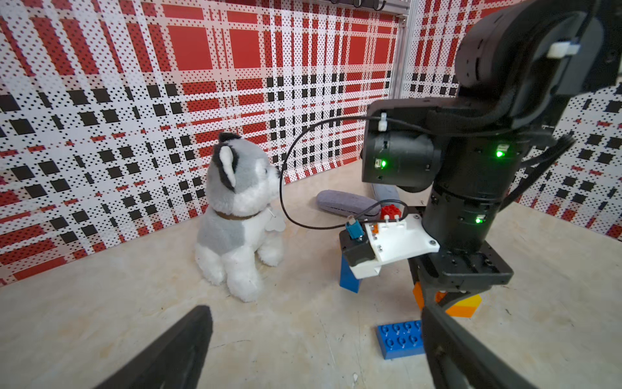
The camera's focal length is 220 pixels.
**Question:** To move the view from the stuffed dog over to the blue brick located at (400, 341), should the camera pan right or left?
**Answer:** right

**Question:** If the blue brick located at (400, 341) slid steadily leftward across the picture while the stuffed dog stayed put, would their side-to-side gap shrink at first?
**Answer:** yes

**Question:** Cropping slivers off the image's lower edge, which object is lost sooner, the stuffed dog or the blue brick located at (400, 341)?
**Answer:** the blue brick

